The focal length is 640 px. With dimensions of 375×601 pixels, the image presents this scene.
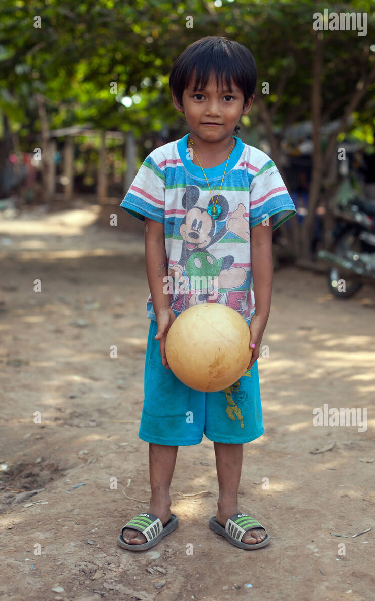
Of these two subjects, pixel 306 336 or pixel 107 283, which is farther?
pixel 107 283

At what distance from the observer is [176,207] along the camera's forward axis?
2314 millimetres

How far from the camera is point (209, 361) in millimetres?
2091

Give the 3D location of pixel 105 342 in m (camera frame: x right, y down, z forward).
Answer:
(-0.71, 0.37, 5.53)

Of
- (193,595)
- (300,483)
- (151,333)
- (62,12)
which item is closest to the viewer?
(193,595)

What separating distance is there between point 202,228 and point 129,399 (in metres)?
2.06

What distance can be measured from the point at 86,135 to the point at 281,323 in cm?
1860

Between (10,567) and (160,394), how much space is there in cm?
79

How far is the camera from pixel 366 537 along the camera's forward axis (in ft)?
7.96

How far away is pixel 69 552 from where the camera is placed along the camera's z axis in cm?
231

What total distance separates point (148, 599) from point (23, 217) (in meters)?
19.4

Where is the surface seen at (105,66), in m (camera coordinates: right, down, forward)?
(-1.24, -3.53, 9.64)

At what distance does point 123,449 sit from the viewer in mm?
3276

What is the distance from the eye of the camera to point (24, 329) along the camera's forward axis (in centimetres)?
585

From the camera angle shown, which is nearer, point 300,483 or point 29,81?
point 300,483

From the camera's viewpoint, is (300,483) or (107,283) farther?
(107,283)

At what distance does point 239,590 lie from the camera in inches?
82.5

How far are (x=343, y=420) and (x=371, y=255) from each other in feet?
12.9

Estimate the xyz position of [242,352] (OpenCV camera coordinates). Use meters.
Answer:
(0.19, 0.18, 2.15)

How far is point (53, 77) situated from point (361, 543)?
8.67 meters

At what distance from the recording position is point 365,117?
10956mm

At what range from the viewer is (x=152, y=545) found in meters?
2.36

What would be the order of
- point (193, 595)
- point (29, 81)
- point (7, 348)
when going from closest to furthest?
point (193, 595) < point (7, 348) < point (29, 81)
